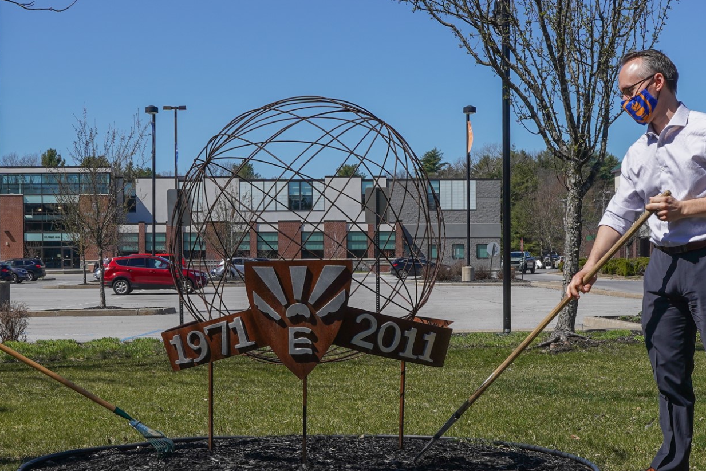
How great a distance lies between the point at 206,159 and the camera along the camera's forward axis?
5090 millimetres

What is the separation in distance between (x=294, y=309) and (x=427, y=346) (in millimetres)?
723

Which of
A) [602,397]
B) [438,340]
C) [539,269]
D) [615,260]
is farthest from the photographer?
[539,269]

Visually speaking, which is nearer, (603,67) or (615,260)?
(603,67)

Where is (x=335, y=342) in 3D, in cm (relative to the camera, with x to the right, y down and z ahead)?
(-9, 54, 502)

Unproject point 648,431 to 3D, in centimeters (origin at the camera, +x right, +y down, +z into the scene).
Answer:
(190, 127, 649)

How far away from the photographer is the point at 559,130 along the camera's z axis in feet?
41.0

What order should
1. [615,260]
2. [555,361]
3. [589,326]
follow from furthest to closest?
1. [615,260]
2. [589,326]
3. [555,361]

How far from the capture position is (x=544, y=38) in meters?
12.3

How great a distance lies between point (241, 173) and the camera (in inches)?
281

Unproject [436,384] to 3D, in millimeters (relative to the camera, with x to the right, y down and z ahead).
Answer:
(783, 1408, 9398)

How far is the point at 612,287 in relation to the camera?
3785 centimetres

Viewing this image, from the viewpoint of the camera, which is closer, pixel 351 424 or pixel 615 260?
pixel 351 424

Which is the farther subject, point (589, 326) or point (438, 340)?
point (589, 326)

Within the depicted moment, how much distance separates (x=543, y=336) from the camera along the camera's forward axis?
1397 centimetres

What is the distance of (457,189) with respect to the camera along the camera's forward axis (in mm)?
62573

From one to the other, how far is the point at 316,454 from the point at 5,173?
6666 cm

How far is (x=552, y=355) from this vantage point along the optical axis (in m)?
12.1

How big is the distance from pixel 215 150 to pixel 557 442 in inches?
110

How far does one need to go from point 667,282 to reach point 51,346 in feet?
33.8

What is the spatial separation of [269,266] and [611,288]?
33.7 meters

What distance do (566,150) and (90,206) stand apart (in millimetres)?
21622

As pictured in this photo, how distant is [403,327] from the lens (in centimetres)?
507
